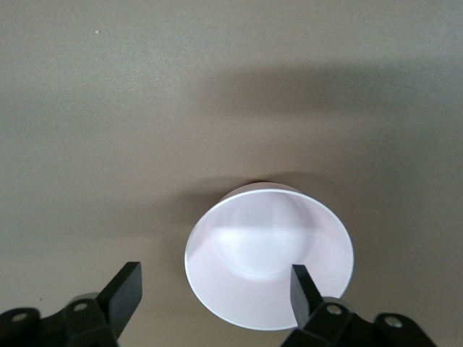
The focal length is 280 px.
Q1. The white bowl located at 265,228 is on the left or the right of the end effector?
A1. right

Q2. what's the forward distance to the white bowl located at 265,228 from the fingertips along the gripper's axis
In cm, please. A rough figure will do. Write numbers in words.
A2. six centimetres

